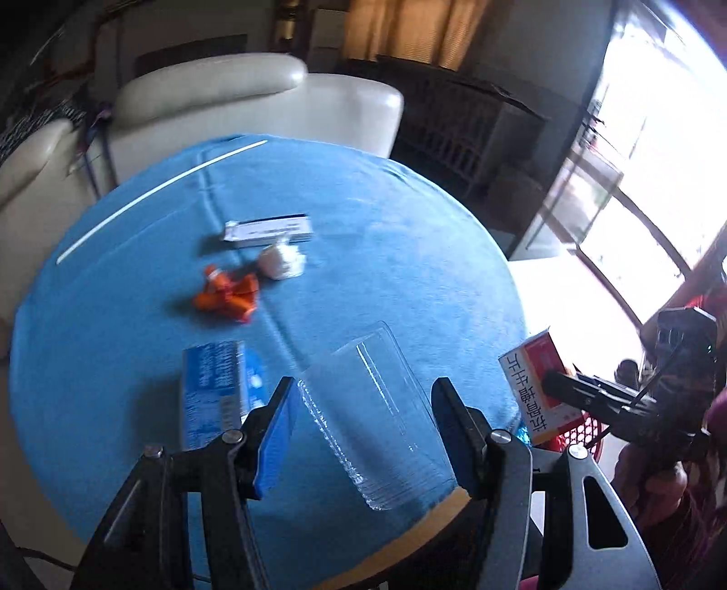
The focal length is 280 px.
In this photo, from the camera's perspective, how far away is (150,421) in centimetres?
18.3

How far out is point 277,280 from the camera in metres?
0.31

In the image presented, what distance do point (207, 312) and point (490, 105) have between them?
1939 mm

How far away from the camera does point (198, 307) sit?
25.6 centimetres

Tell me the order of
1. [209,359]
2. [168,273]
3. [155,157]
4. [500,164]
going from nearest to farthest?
[209,359] → [168,273] → [155,157] → [500,164]

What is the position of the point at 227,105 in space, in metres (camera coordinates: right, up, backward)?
(-0.341, 0.516, -0.495)

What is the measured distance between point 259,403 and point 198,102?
2.262ft

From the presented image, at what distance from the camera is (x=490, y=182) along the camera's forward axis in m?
1.75

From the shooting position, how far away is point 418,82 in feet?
5.38

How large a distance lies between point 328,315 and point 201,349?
0.442 feet

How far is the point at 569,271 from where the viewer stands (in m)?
1.64

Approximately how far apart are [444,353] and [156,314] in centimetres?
32.3

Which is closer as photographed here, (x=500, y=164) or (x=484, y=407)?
(x=484, y=407)

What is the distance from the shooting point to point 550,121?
1348 mm

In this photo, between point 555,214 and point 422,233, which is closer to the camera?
point 422,233

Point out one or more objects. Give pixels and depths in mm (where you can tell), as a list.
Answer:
- worktop (409,254): 378 mm
- white wad (281,262): 278 mm
- thin white strip (160,187): 407 mm
- orange crumpled wrapper (227,295): 255 mm
- tray (377,418)

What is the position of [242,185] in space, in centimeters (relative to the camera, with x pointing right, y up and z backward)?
(-21.8, 22.8, -43.3)

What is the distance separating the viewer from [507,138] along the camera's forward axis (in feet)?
4.78
